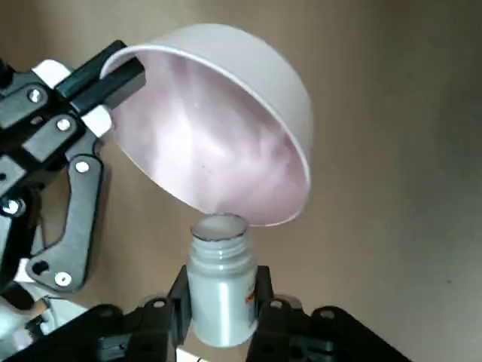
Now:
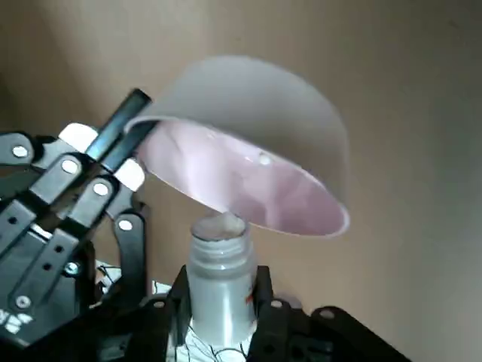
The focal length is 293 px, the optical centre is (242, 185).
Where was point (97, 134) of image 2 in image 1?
[71, 73]
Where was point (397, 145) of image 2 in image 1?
[364, 182]
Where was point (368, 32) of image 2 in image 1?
[343, 75]
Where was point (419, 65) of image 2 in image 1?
[386, 109]
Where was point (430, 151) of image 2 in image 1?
[394, 190]
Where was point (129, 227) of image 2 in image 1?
[86, 169]
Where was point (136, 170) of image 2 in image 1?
[105, 117]
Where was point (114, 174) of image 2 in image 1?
[82, 117]
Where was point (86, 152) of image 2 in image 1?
[55, 88]
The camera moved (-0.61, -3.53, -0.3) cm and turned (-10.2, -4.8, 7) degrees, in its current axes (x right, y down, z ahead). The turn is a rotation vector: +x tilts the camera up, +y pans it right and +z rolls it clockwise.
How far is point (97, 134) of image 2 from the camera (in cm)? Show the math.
Same point in image 1: (71, 73)
Lens distortion: small
Without the rotation = (71, 73) rotated by (10.2, 4.8, -7) degrees = (75, 37)
Parallax in y = 37 - 134 = -97 px
Pixels from centre = 37 - 185 = -148 px
Depth = (focal length * move down - pixels from centre * move ahead) / parallax = (293 * (-3.53) - (-148) * (-0.3)) / (-97) = (-1034.29 - 44.4) / (-97) = -1078.69 / (-97) = 11.1 cm
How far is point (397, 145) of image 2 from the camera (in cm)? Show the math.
Same point in image 1: (364, 182)
Lens distortion: small
Without the rotation = (364, 182) rotated by (10.2, 4.8, -7) degrees = (392, 111)
Parallax in y = 111 - 145 = -34 px
Pixels from centre = 111 - 185 = -74 px
Depth = (focal length * move down - pixels from centre * move ahead) / parallax = (293 * (-3.53) - (-74) * (-0.3)) / (-34) = (-1034.29 - 22.2) / (-34) = -1056.49 / (-34) = 31.1 cm
